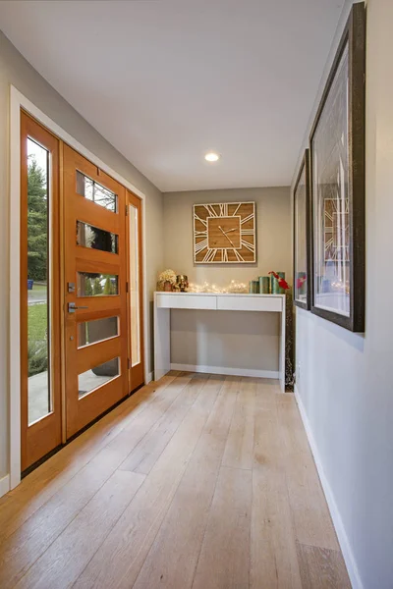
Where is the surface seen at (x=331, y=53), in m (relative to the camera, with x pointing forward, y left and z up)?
(1.63, -0.72, 1.28)

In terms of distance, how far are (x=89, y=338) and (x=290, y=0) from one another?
2.37 metres

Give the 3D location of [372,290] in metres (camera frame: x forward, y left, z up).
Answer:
(1.01, -0.58, 0.01)

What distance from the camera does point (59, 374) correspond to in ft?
6.88

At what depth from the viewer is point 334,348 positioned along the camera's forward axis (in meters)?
1.55

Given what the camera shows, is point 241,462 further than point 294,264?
No

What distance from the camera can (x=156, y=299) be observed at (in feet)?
12.0

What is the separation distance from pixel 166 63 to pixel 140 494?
2.38 m

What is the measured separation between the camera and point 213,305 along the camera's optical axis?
3.54 meters

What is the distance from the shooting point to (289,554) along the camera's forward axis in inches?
49.9

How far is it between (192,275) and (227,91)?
2.34 meters

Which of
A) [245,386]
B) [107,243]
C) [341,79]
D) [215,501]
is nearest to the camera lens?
[341,79]

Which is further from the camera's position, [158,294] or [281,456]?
[158,294]

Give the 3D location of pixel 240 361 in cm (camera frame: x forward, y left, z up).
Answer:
(388, -55, -85)

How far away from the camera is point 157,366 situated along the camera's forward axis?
368 cm

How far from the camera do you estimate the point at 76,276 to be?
2277 millimetres

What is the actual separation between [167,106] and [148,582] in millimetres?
2597

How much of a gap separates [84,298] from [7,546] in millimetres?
1493

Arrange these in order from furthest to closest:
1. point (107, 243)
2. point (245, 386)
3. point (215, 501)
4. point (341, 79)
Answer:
point (245, 386)
point (107, 243)
point (215, 501)
point (341, 79)

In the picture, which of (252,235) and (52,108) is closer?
(52,108)

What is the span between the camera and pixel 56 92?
6.59 feet

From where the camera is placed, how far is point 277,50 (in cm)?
165

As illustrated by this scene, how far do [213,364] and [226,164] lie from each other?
2388 millimetres
